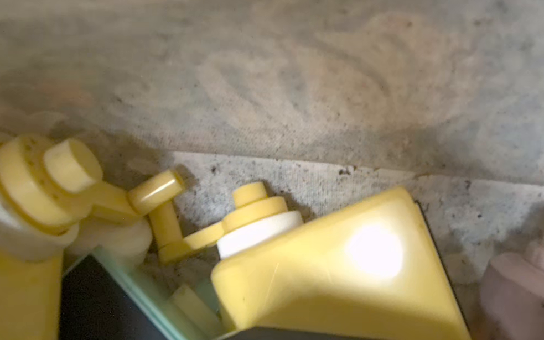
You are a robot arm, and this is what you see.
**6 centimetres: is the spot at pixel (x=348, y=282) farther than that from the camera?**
Yes.

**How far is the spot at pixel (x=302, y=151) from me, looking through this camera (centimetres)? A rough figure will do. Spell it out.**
Thirteen centimetres.

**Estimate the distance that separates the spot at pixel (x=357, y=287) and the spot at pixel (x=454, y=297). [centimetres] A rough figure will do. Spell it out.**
Three centimetres.

